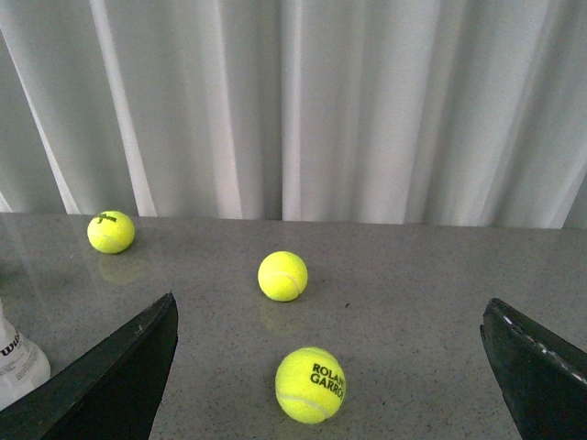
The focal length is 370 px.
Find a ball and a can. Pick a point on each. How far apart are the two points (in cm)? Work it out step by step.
Ball: pixel (310, 384), depth ~ 32.4 cm
Can: pixel (13, 359), depth ~ 35.1 cm
Difference across the image ~ 28.7 cm
Depth difference = 35.1 - 32.4 = 2.7 cm
Straight-line distance = sqrt(difference across the image**2 + depth difference**2) = sqrt(28.7**2 + 2.7**2) = 28.8 cm
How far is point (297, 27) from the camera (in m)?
0.52
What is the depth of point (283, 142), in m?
0.64
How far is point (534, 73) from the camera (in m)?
0.57
